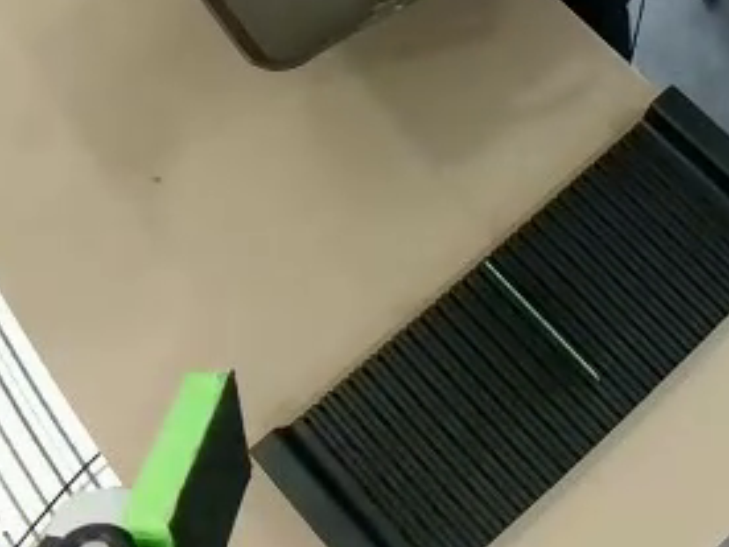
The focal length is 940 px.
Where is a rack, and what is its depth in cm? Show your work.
Pixel: (508, 387)
Endpoints: (473, 270), (612, 429)
Apparent size = sqrt((612 - 473)^2 + (429 - 270)^2) = 211 px
True size: about 17.6 cm
Distance from the camera = focal length * true size / apparent size = 940 * 17.6 / 211 = 78.4 cm
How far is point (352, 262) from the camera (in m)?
0.811
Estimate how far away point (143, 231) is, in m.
0.824
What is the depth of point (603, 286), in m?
0.781
